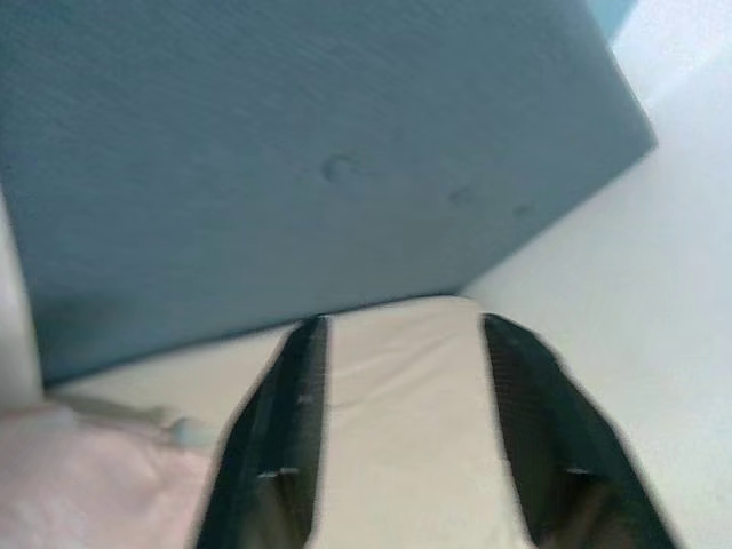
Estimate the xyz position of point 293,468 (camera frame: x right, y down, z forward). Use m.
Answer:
(-0.011, 0.030, 0.069)

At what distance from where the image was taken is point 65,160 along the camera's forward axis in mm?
236

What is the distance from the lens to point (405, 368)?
2.348 feet

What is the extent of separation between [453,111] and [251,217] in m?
0.17

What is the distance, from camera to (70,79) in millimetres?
201

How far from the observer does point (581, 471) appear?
6.7 cm

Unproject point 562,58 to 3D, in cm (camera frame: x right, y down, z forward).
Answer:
(14.5, -15.6, 34.4)

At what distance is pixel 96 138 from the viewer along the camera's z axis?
0.23 metres

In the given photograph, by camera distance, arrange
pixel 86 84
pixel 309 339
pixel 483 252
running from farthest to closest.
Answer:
1. pixel 483 252
2. pixel 86 84
3. pixel 309 339

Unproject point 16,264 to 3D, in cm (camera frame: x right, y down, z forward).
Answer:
(-21.2, -0.3, 28.0)

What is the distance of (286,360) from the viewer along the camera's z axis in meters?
0.09

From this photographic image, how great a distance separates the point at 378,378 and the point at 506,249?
32.1 centimetres

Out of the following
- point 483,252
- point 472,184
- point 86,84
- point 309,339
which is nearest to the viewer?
point 309,339

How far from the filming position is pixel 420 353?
764 mm

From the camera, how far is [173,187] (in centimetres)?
28.3

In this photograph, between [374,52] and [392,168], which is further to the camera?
[392,168]

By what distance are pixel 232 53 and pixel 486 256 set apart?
0.62 m

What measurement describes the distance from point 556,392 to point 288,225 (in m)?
0.32

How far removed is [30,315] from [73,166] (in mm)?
147

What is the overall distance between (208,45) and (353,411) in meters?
0.47

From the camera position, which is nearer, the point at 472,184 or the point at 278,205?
the point at 278,205

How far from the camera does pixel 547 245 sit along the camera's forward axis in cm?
81.9
